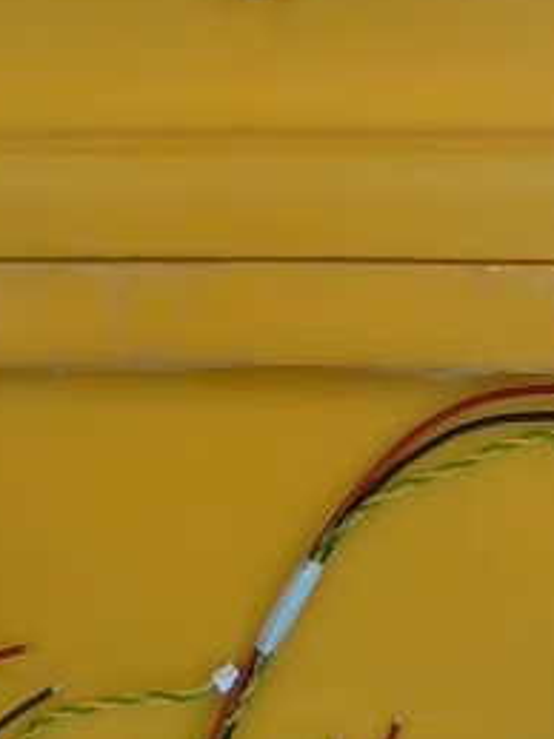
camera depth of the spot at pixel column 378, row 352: 17.1 centimeters
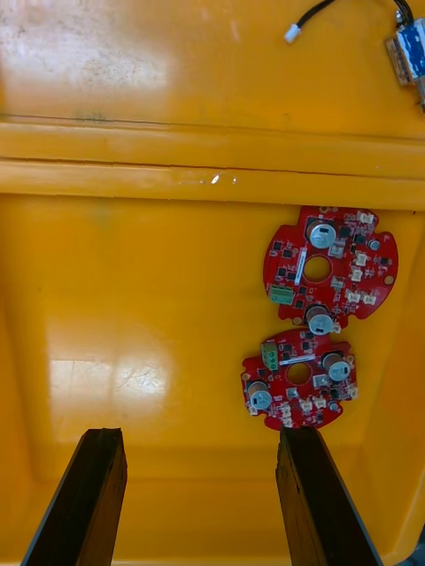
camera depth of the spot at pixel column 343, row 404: 30.0 centimeters
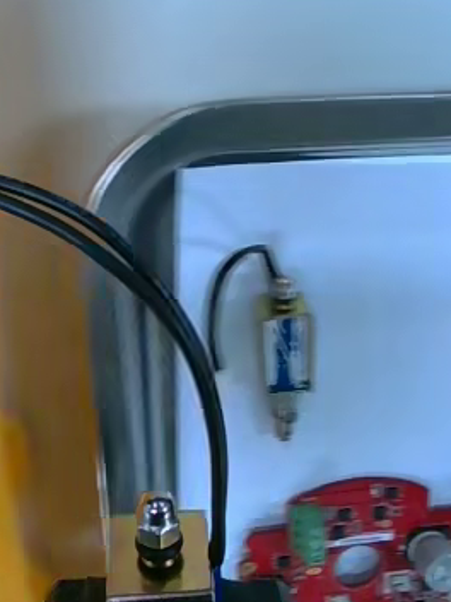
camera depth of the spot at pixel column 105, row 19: 17.3 centimeters
